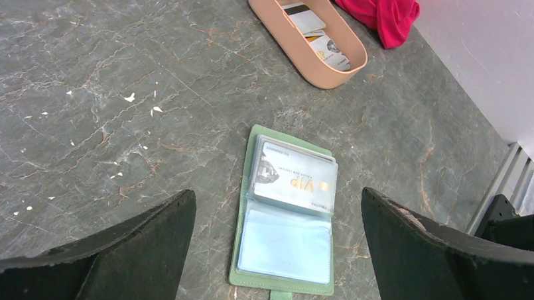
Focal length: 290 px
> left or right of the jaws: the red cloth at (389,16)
right
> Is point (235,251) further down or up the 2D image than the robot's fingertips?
down
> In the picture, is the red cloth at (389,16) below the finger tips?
no
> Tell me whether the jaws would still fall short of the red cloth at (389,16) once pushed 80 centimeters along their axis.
no
